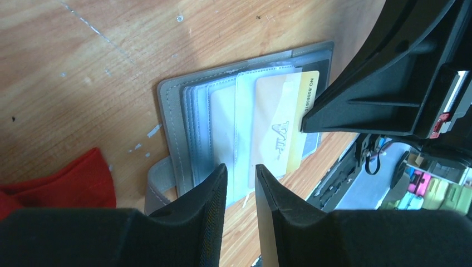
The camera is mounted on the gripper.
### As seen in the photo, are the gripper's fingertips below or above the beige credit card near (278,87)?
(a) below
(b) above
(a) below

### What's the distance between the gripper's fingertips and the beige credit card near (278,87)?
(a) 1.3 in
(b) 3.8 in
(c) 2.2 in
(c) 2.2 in

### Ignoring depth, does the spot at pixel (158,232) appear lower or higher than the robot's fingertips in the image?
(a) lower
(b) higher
(a) lower

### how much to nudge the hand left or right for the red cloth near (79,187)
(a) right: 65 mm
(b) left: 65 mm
(b) left: 65 mm

